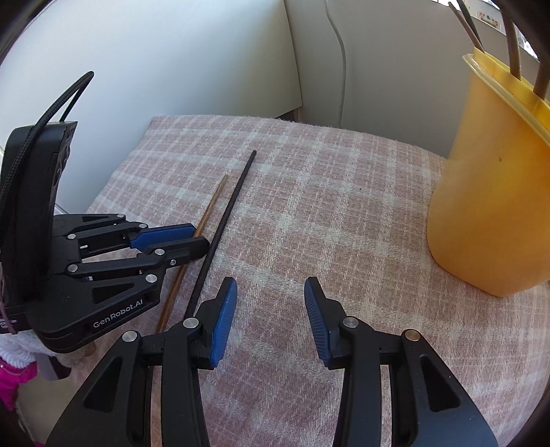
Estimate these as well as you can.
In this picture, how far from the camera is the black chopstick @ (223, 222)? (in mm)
174mm.

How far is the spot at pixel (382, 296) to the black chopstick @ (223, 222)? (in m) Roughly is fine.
0.14m.

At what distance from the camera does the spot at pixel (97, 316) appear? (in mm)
68mm.

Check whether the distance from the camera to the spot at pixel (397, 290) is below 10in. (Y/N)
Y.

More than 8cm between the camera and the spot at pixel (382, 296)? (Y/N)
Y.

